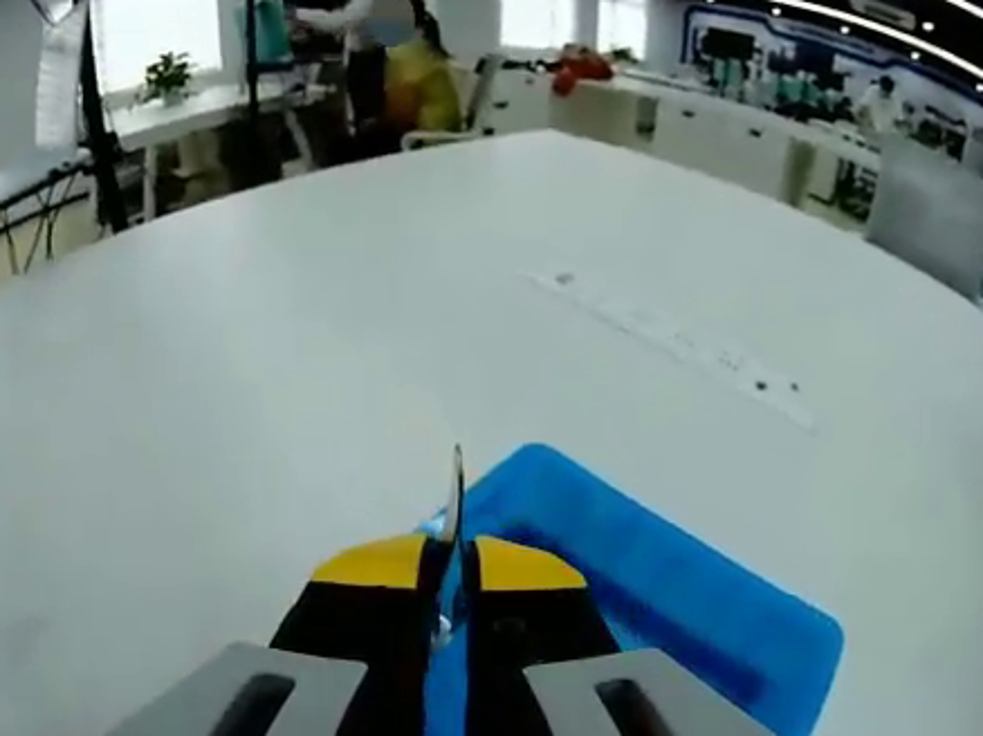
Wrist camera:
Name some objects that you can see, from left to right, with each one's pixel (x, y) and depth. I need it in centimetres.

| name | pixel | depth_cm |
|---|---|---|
| white desk | [153, 124] | 164.1 |
| green potted plant | [167, 79] | 236.6 |
| gray office chair | [474, 126] | 196.6 |
| white cabinet | [519, 99] | 300.1 |
| black computer monitor | [717, 43] | 400.0 |
| white cabinet | [719, 140] | 206.9 |
| white power strip | [728, 364] | 31.9 |
| white desk | [761, 151] | 190.5 |

